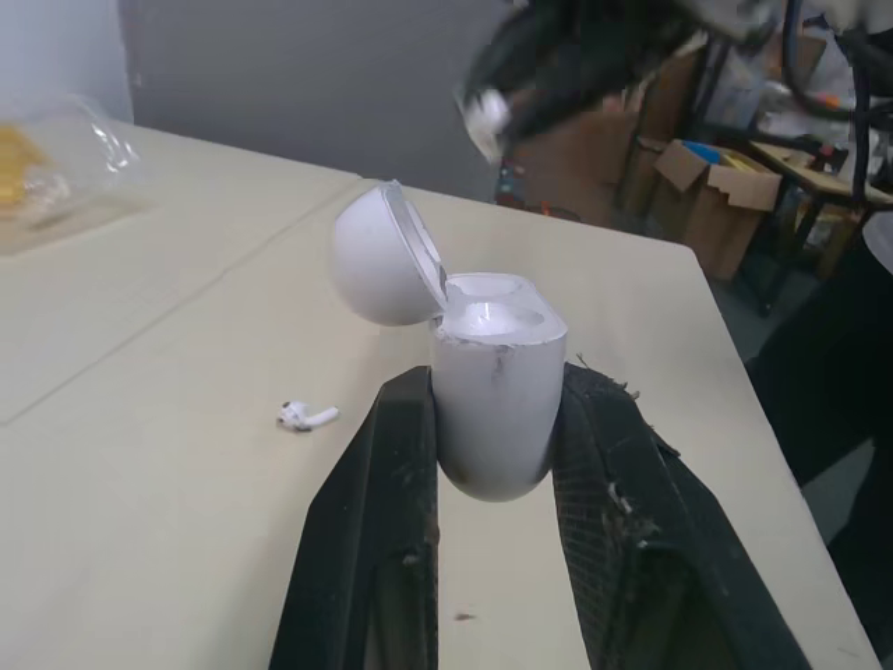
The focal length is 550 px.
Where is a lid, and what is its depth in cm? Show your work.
Location: (388, 275)
Edges: (354, 201), (412, 323)
Apparent size = √((412 - 354)² + (323 - 201)²) = 135 px
Actual size ≈ 1.9 cm
Distance = focal length × actual size / apparent size = 550 × 1.9 / 135 = 7.7 cm
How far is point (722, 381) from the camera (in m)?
0.373
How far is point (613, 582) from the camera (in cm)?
6.3
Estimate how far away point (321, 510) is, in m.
0.064
